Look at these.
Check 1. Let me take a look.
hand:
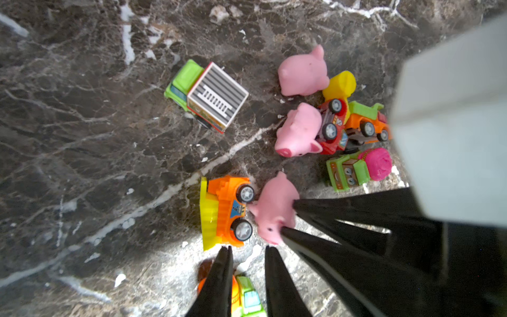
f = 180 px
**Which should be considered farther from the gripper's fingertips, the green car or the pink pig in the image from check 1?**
The green car

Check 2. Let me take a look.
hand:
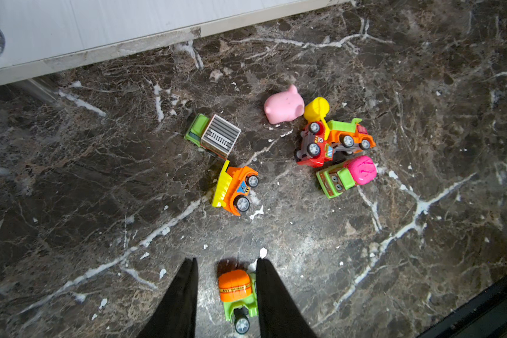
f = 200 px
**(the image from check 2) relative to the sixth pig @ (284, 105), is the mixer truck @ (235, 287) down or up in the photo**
Down

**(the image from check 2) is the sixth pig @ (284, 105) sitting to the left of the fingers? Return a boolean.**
False

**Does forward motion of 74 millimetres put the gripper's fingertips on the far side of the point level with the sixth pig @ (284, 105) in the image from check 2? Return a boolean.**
False

